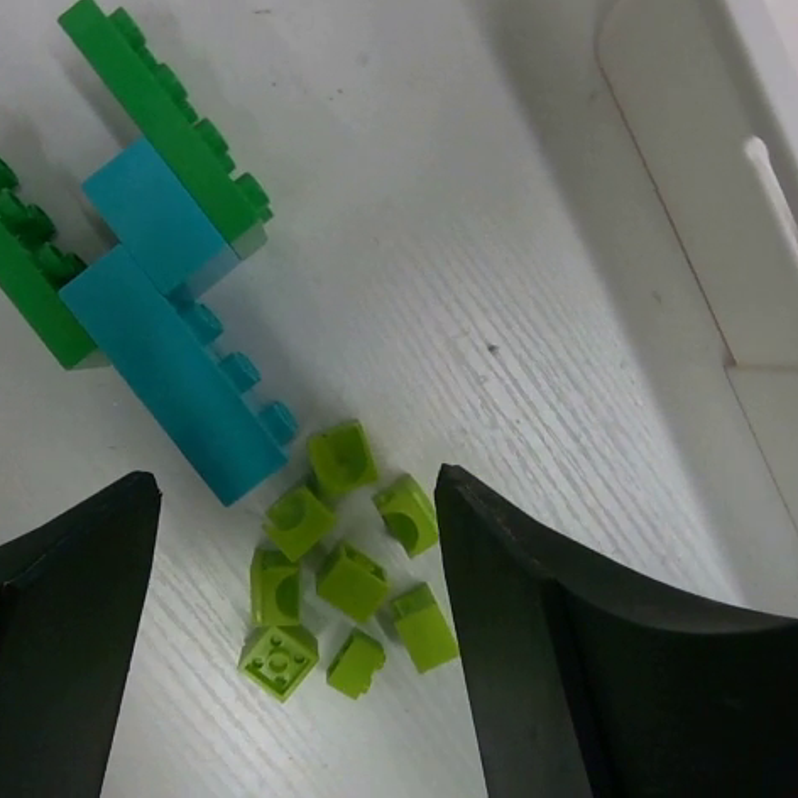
<question>Taking error as where the robot ended minus where it should be, in image x increasing rightward: if it should be at the cyan lego at (153, 342) but ended at the small green brick at (426, 636), is the error negative or positive?</question>
<answer>positive</answer>
<question>In standard image coordinates, is the x value of the cyan lego at (153, 342) greater than half the image width?</question>
<answer>no</answer>
